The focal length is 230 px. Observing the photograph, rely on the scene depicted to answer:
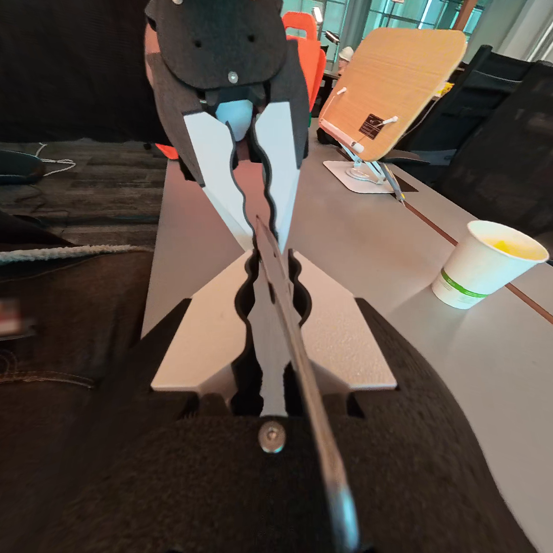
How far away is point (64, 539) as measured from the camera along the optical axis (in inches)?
1.47

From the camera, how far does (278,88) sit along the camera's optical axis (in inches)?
5.78

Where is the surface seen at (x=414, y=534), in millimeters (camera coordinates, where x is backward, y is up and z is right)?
(-38, -42, 22)

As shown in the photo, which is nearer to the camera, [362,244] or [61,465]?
[61,465]

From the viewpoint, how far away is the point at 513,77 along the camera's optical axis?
971 mm

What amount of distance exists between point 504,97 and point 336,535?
5.495ft

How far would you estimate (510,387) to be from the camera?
0.897 feet

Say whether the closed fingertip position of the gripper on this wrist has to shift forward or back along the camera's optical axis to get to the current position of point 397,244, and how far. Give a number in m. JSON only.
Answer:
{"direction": "forward", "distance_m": 0.314}

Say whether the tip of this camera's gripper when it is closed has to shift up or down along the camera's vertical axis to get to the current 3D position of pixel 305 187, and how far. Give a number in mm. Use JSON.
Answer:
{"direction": "up", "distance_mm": 216}

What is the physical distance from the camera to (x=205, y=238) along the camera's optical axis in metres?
0.403

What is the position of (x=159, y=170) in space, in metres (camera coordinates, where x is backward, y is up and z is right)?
(-2.144, 0.981, -1.082)

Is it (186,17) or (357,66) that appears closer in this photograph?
(186,17)

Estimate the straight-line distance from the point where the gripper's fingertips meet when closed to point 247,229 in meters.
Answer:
0.029

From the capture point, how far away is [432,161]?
1289mm

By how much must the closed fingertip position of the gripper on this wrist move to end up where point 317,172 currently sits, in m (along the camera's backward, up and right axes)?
(-0.544, 0.298, 0.124)

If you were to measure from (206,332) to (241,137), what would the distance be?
16.9 cm

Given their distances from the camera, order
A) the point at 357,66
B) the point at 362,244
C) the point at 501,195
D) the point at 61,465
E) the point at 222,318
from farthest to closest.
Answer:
1. the point at 501,195
2. the point at 357,66
3. the point at 362,244
4. the point at 61,465
5. the point at 222,318

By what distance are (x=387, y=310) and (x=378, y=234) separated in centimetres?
20.9

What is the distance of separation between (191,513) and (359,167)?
858 mm

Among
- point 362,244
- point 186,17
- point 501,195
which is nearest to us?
point 186,17

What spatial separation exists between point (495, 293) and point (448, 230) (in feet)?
0.638

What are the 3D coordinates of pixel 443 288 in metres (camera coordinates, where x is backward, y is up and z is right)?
(-0.358, -0.018, 0.257)

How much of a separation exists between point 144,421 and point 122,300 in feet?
1.076

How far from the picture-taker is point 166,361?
0.070 meters

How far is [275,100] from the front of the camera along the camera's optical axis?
14.8 cm

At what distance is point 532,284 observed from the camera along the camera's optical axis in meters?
0.426

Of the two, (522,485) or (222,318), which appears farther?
(522,485)
